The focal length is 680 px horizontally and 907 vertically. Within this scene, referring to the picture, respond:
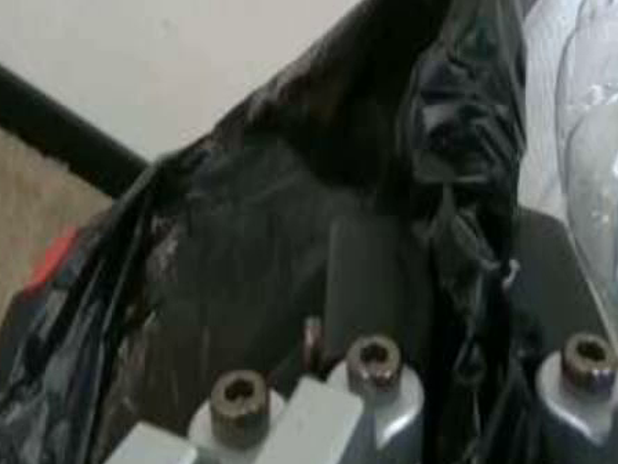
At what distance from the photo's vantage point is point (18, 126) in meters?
0.67

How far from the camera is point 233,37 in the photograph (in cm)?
61.9

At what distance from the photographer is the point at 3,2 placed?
613 mm

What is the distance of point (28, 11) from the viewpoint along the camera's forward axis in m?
0.62

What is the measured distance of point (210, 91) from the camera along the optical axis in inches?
25.53

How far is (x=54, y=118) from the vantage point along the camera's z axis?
0.67 metres

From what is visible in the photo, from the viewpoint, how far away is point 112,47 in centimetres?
63.1
